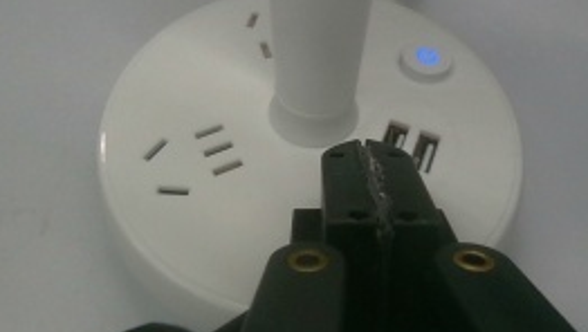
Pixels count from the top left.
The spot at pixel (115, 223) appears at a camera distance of 0.12 metres.
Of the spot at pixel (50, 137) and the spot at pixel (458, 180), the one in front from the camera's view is the spot at pixel (458, 180).
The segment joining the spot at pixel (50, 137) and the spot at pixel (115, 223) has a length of 0.07 metres.
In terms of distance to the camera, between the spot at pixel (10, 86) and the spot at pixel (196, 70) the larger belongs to the spot at pixel (10, 86).
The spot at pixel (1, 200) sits 0.15 metres from the camera.
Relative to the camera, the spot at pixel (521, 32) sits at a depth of 0.20 metres.
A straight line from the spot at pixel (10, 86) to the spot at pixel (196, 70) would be 0.08 metres long.
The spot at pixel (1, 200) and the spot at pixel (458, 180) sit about 0.13 metres from each other.
